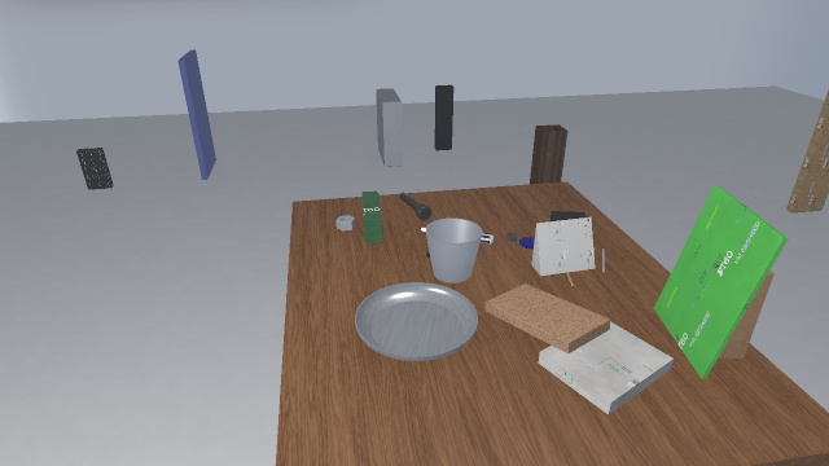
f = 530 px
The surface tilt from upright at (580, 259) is 24°.
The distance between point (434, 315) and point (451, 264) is 9.6 cm.
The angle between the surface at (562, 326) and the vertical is 81°.
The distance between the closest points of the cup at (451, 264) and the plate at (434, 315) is 3.9 cm.
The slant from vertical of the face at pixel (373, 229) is 0°.
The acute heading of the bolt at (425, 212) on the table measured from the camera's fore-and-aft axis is 27°.
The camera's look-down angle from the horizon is 28°.
